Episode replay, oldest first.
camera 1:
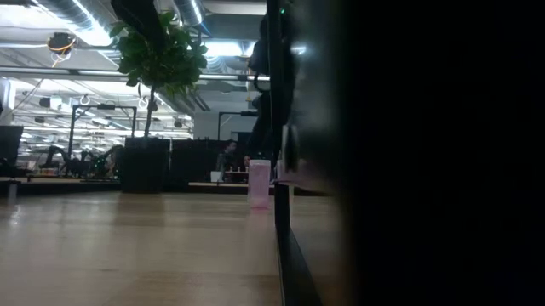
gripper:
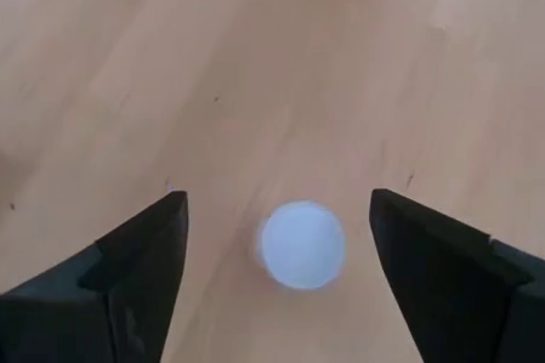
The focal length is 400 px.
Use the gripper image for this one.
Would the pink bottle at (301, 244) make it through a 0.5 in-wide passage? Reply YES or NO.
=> NO
